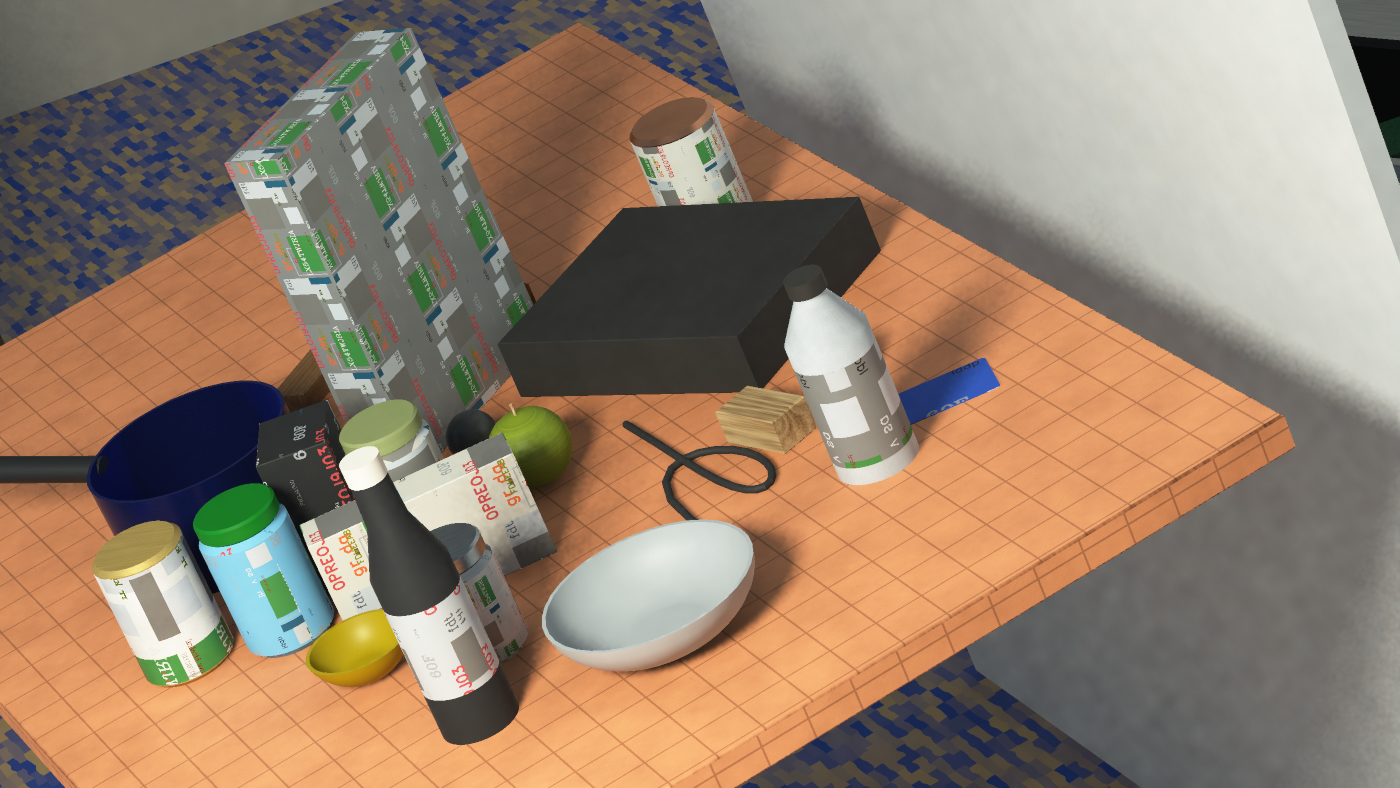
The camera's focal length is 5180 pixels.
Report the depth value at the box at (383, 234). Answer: Roughly 4.1 meters
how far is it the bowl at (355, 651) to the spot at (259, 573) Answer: Roughly 0.1 meters
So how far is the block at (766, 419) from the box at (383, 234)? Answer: Roughly 0.4 meters
